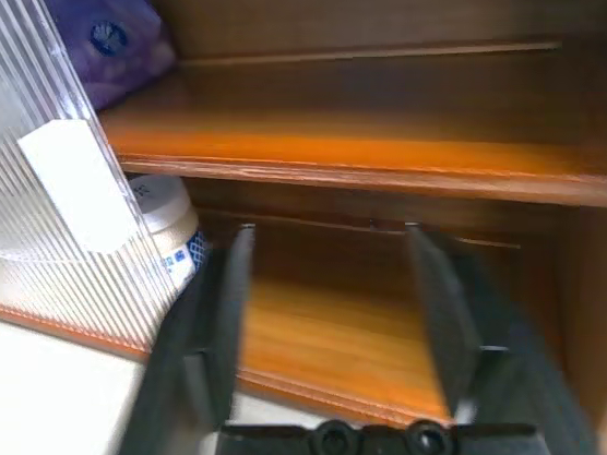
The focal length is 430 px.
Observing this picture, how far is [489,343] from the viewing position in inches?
2.83

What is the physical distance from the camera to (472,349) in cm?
7.3

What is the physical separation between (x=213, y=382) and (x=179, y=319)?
13mm

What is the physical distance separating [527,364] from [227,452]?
0.154 ft

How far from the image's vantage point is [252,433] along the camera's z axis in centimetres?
6.1

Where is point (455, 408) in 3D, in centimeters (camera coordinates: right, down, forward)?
(2.8, 3.4, 8.1)

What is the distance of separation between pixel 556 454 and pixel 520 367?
1.4 centimetres

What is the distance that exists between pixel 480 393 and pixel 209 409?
0.155 feet

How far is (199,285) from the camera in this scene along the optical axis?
0.085 metres

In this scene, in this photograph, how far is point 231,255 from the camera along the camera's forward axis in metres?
0.093

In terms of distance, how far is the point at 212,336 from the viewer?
0.235 ft

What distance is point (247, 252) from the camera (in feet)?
0.335

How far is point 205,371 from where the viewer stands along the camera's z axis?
0.070 m

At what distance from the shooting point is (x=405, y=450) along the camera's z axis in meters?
0.061

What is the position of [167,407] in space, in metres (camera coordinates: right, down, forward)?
(-0.020, 0.026, 0.062)

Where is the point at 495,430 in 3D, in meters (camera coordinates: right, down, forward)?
(0.026, 0.027, 0.059)

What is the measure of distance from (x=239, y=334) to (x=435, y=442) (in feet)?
0.134
